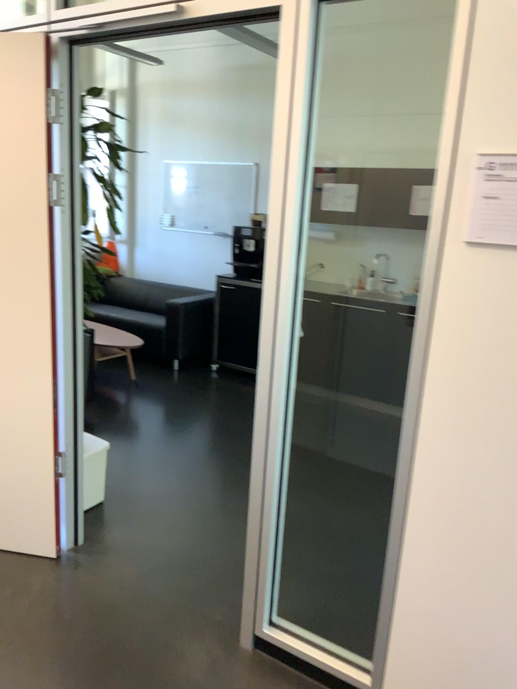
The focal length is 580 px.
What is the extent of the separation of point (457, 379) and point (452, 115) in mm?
666

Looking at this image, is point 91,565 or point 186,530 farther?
point 186,530

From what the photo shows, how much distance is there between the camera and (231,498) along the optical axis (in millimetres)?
3062

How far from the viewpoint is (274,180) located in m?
1.70

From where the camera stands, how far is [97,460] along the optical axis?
9.41 feet

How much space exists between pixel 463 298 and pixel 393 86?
3.66 m

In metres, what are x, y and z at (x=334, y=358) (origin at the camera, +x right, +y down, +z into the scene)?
(0.62, 0.17, 4.64)

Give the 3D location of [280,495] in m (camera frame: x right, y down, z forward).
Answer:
(0.08, 0.55, 2.00)

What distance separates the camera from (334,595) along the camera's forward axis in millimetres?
2355

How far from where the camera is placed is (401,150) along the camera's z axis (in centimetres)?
473

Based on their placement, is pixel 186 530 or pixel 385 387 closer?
pixel 186 530

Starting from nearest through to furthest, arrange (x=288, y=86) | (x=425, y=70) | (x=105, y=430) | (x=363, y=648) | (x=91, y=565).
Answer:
(x=288, y=86)
(x=363, y=648)
(x=91, y=565)
(x=105, y=430)
(x=425, y=70)

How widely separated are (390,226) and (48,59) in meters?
3.12

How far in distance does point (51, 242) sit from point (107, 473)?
5.12 ft

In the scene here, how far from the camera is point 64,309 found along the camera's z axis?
2322 millimetres

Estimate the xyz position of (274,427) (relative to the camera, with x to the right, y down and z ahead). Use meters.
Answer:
(0.06, 0.30, 1.88)

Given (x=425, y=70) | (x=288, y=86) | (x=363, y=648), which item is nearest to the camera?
(x=288, y=86)

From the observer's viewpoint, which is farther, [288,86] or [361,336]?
[361,336]

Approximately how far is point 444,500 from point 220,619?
107 cm

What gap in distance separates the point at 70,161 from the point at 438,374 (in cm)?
161

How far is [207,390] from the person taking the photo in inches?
189

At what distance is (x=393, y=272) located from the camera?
4871 millimetres

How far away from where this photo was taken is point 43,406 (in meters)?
2.37
